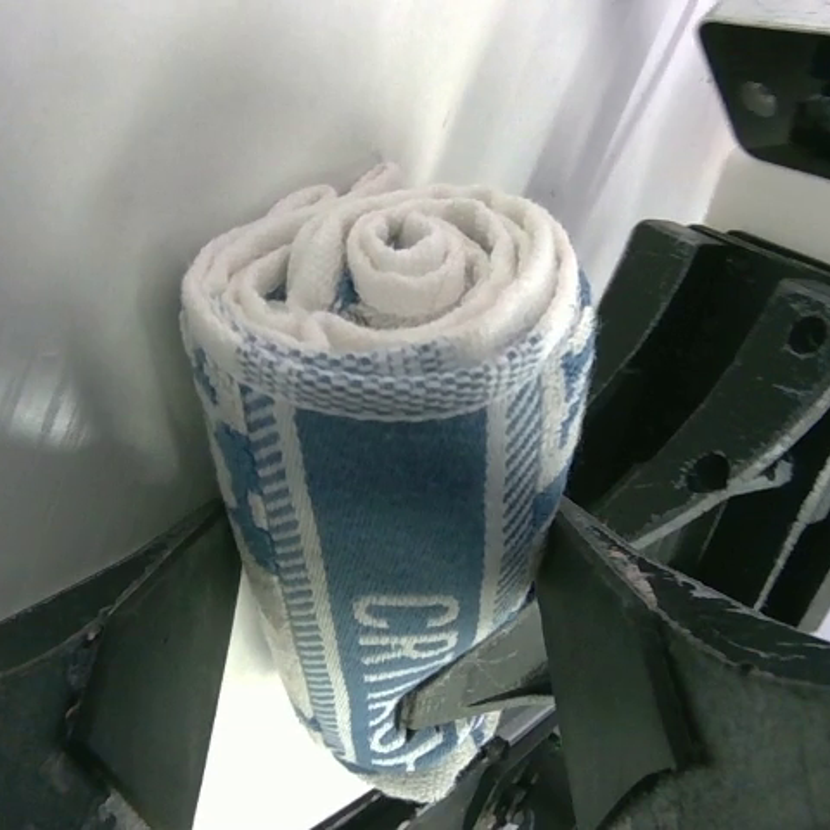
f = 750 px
The side offset from the fingertips to the roll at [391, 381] works out to 0.2 centimeters right.
